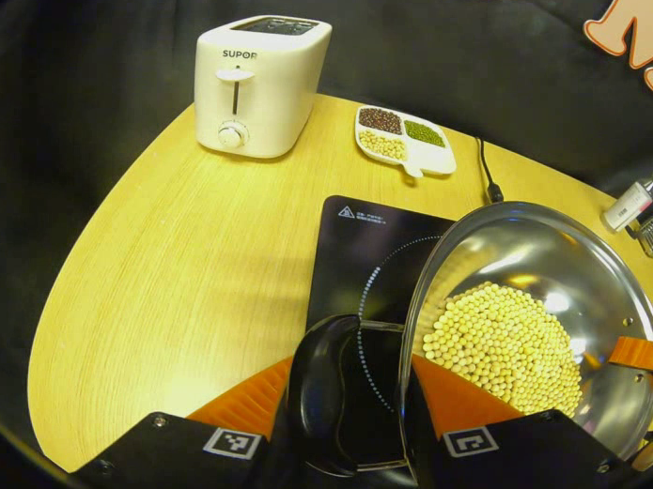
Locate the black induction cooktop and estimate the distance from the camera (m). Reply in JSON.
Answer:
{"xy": [363, 248], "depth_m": 0.240}

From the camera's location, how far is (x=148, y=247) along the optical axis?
0.794 ft

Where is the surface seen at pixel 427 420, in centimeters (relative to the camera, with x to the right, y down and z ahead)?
(3.1, 6.7, 7.9)

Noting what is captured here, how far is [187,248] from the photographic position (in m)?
0.252

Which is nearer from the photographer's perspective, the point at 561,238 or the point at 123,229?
the point at 561,238

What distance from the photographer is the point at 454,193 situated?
1.272 ft

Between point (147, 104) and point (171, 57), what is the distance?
119 millimetres

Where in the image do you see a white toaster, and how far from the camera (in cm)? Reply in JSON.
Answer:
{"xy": [258, 85], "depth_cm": 25.5}

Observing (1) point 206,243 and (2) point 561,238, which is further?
(1) point 206,243

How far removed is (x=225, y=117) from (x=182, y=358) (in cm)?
26.9

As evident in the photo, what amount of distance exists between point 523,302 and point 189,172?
1.202ft

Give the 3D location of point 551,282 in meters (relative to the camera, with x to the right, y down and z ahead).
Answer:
(0.192, 0.042, 0.203)

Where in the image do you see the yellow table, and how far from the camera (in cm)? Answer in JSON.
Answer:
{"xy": [173, 277], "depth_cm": 23.2}

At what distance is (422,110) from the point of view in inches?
19.89

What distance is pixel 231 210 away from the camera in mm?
290

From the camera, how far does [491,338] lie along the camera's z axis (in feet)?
0.597

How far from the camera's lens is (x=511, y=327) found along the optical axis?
0.621 ft

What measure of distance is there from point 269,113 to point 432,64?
0.341 metres

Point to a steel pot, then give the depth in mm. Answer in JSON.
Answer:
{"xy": [551, 258], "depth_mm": 198}

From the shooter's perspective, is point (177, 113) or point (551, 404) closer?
point (551, 404)

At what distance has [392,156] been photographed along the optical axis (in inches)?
15.21
